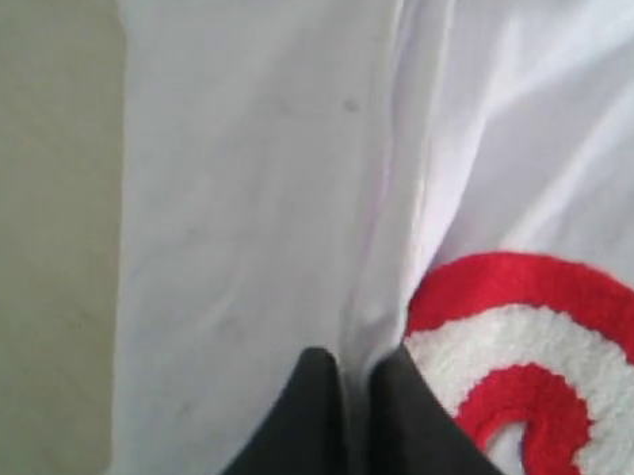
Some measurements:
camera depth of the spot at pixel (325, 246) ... 15cm
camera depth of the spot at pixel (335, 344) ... 14cm
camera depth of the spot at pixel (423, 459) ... 8cm
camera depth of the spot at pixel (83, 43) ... 17cm
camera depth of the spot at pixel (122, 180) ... 16cm
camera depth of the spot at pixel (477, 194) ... 14cm
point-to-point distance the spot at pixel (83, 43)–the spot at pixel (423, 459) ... 14cm
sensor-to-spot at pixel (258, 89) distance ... 16cm
